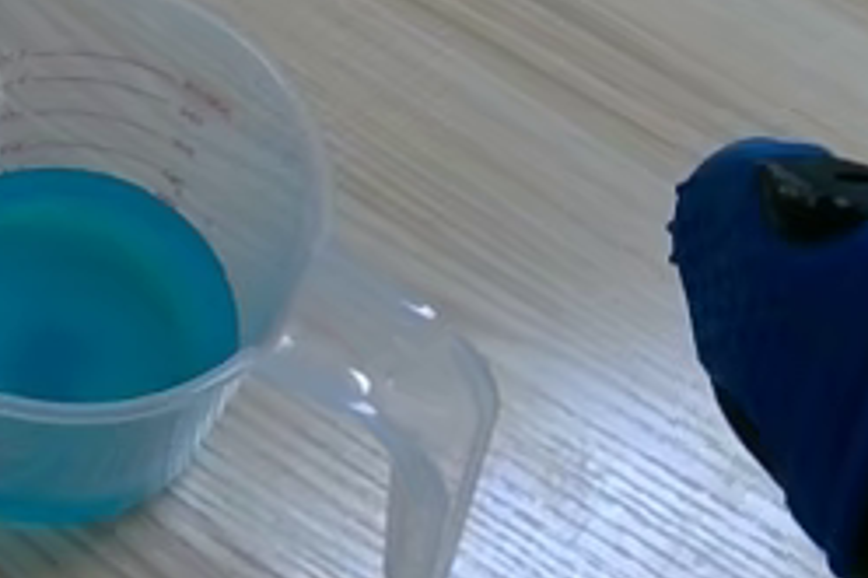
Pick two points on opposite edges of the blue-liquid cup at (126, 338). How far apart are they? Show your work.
Actual size: about 10.6 cm
Endpoints: (84, 519), (204, 11)
Size in the image = sqrt((204 - 84)^2 + (519 - 11)^2) = 522 px
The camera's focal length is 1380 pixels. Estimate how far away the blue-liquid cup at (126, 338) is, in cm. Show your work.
Distance = focal length * actual size / size in the image = 1380 * 10.6 / 522 = 28.0 cm
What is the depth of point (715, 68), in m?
0.406
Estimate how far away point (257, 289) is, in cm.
28.4
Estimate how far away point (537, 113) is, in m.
0.383
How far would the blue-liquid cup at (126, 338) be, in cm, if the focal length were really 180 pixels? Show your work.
Distance = focal length * actual size / size in the image = 180 * 10.6 / 522 = 3.7 cm
